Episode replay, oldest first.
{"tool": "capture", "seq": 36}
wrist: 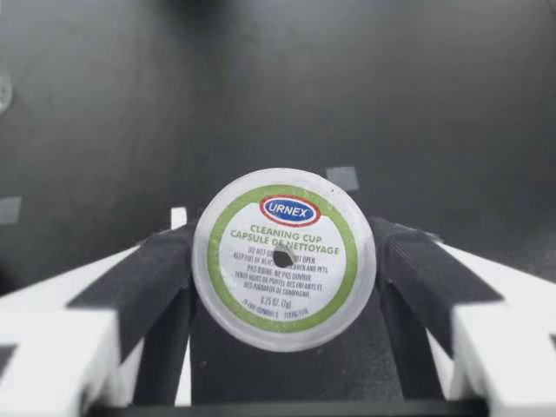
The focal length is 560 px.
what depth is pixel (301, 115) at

37.9cm.

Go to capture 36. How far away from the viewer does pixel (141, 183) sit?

34.7cm.

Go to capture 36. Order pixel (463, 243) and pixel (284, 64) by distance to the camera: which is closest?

Pixel (463, 243).

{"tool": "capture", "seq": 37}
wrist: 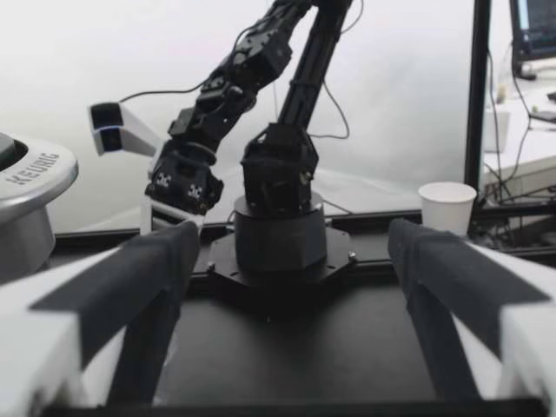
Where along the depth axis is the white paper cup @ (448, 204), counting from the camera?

72.8cm.

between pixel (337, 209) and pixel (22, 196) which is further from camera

Pixel (337, 209).

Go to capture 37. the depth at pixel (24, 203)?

20.5cm.

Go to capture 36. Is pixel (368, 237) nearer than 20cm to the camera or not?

Yes.

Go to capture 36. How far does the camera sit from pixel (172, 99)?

38.2cm.

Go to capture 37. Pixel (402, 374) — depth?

53.0cm.

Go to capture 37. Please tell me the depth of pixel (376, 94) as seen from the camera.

92.0cm.

